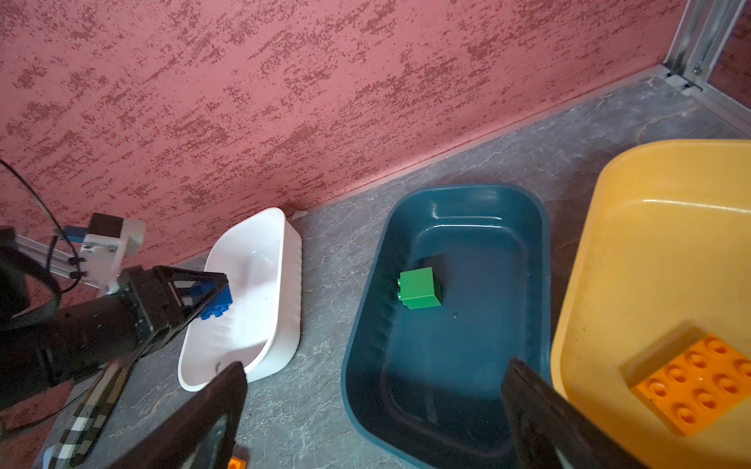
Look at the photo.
Operator: To focus on the green square plastic brick seen at (418, 282) instead of the orange studded plastic brick seen at (684, 406), should a photographer set the lens farther or nearer?
Robot: farther
Operator: If the photo were rotated a quarter turn counterclockwise, would the orange studded plastic brick seen at (684, 406) end up nearer the bottom or top?
Robot: top
Operator: Someone behind the camera is looking at the orange studded plastic brick seen at (684, 406). Which way should they turn their head to see the green square plastic brick seen at (418, 282), right or left?
Robot: left
